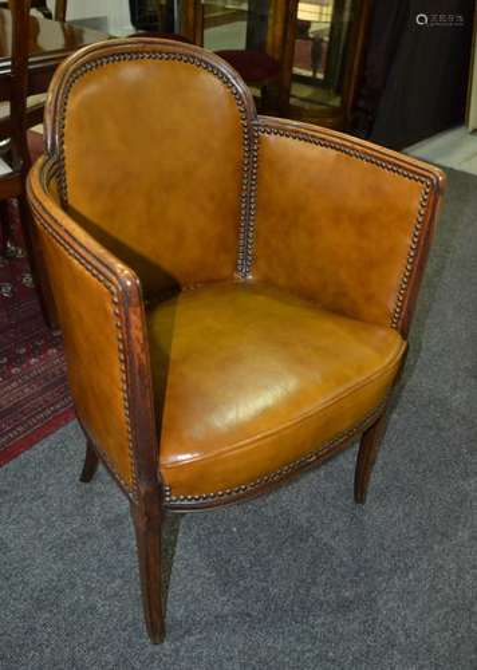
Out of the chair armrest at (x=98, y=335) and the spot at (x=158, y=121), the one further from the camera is the spot at (x=158, y=121).
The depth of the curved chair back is 5 feet.
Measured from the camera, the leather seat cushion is 5 feet away.
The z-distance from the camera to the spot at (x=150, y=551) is 5 feet.
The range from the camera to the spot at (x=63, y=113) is 5 feet.
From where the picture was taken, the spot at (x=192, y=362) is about 5 feet away.
